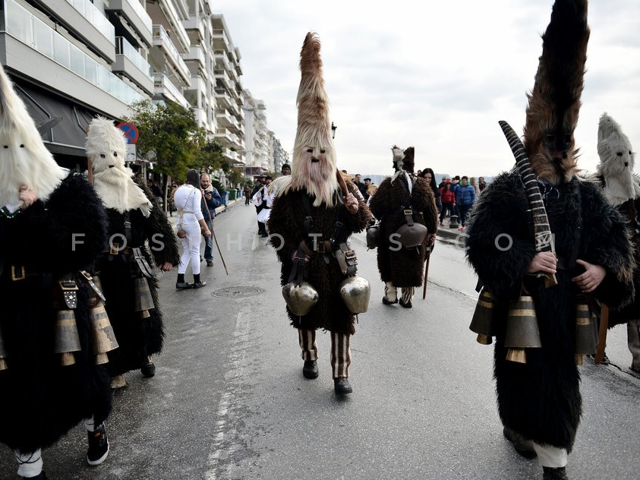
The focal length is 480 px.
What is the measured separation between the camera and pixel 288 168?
26.8 ft

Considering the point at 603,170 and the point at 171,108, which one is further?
the point at 171,108

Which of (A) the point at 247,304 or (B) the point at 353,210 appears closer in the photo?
(B) the point at 353,210

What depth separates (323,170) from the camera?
396 centimetres

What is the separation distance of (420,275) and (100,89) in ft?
68.7

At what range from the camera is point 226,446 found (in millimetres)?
3174

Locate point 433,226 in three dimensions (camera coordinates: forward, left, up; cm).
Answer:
(684, -160, 19)

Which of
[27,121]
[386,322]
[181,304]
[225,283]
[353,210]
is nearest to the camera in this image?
[27,121]

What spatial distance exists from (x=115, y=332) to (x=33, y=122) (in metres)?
1.90

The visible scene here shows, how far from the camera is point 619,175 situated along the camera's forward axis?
4220mm

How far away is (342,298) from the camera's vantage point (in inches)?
153

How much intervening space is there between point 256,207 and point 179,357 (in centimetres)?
1038

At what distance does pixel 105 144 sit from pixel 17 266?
1705 millimetres

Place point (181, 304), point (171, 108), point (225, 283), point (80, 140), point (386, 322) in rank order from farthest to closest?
1. point (171, 108)
2. point (80, 140)
3. point (225, 283)
4. point (181, 304)
5. point (386, 322)

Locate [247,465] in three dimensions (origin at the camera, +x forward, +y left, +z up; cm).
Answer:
(295, 44, -139)

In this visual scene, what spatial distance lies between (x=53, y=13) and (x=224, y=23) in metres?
62.2

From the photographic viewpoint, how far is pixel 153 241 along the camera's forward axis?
14.3 feet

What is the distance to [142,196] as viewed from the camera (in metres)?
4.17

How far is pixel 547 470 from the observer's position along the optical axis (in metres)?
2.67

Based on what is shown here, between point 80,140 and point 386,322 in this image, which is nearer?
point 386,322

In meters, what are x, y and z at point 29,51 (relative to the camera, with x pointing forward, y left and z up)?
(15.73, 9.58, 6.23)

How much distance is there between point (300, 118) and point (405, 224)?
2951 mm

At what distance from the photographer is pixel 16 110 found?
2636 mm
